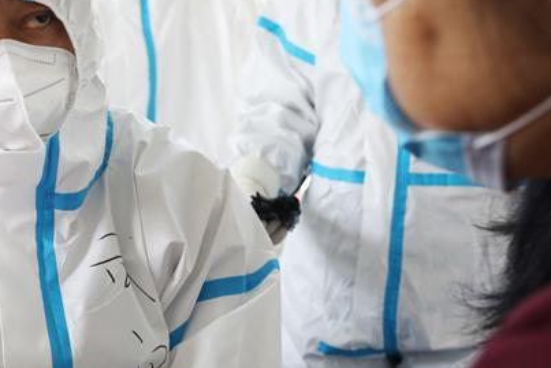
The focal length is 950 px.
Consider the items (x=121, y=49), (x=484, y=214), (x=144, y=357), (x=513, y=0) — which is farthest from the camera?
(x=121, y=49)

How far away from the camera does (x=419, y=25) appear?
57 centimetres

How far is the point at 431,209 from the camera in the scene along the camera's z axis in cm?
180

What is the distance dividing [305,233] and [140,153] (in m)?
0.66

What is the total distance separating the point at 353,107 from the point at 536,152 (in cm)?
133

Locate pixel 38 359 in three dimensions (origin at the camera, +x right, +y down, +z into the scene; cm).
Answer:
(-30, 22, 117)

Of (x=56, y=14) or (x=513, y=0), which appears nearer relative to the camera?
(x=513, y=0)

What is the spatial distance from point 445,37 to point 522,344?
0.18 metres

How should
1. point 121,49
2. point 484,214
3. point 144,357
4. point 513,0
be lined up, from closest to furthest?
point 513,0, point 144,357, point 484,214, point 121,49

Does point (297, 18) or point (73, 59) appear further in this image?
point (297, 18)

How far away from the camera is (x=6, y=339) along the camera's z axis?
1.16 meters

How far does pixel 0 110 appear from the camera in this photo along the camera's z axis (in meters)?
1.24

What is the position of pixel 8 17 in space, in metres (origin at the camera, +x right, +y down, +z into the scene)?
(-0.37, -0.23, 1.31)

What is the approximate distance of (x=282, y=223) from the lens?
179cm

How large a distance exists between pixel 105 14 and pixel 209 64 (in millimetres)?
315

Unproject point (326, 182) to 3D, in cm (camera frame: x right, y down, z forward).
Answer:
(10, 0, 193)

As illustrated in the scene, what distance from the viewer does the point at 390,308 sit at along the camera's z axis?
181 cm

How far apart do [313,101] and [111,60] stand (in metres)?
0.68

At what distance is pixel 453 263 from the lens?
70.8 inches

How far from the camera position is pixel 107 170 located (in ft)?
4.46

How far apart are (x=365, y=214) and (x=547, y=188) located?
99 centimetres

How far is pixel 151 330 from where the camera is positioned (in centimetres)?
125

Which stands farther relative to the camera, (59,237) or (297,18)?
(297,18)
